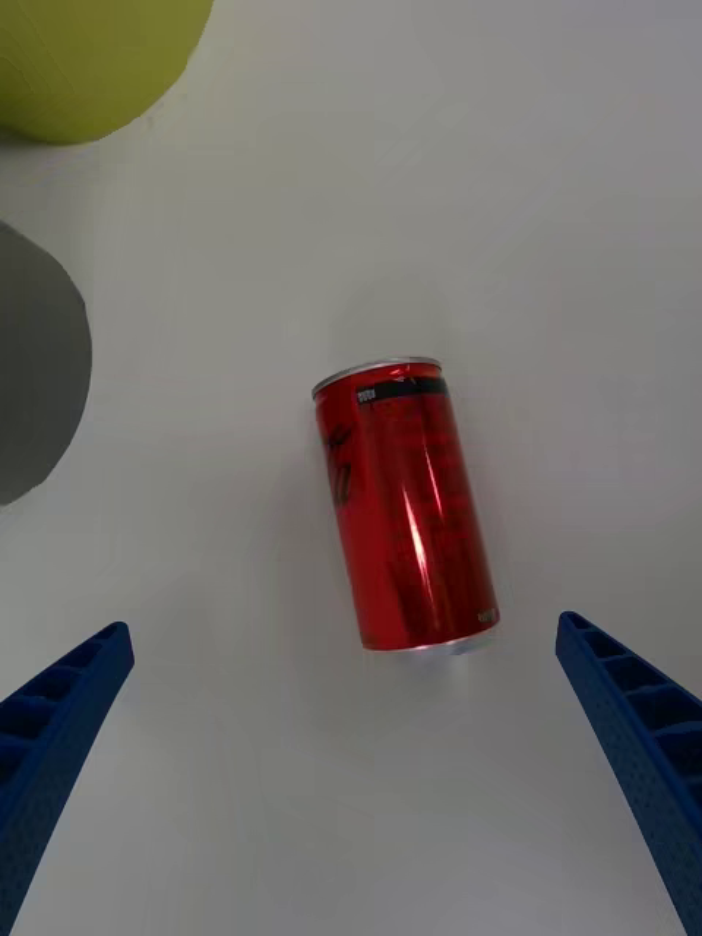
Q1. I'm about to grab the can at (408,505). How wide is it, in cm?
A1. 5 cm.

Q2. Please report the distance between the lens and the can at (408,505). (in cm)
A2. 20 cm.

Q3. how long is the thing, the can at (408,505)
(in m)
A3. 0.10 m.

